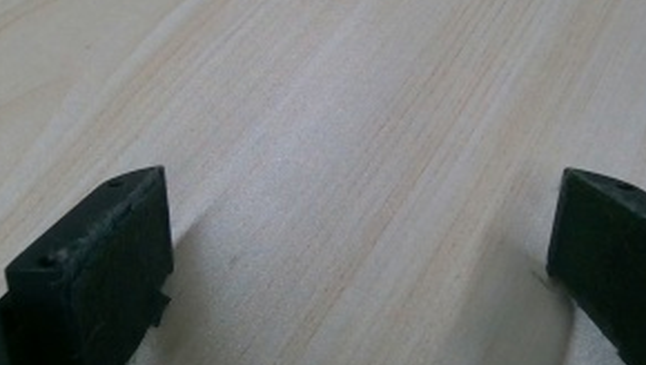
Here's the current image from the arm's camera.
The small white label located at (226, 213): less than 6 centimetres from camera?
I don't see the small white label anywhere in the frame.
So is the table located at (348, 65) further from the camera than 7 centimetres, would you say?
yes
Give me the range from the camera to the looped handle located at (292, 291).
I'd need a view that shows the looped handle, and this one doesn't.
